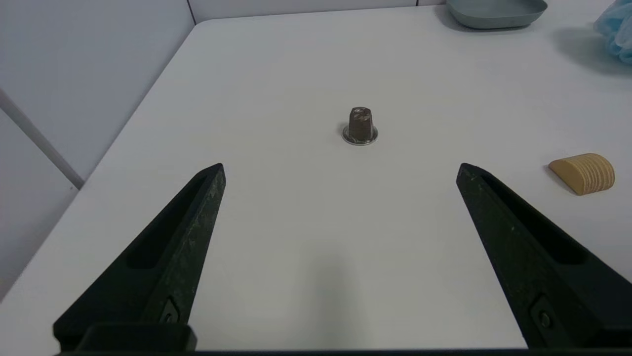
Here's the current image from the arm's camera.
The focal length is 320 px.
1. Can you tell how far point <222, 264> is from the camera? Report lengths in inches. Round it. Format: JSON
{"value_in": 9}
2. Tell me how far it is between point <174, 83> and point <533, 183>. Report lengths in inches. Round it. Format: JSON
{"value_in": 17}
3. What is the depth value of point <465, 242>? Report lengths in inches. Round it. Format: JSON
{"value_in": 9}
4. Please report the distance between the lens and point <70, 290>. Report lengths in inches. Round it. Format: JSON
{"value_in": 9}
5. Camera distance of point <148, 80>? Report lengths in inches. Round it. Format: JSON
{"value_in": 17}
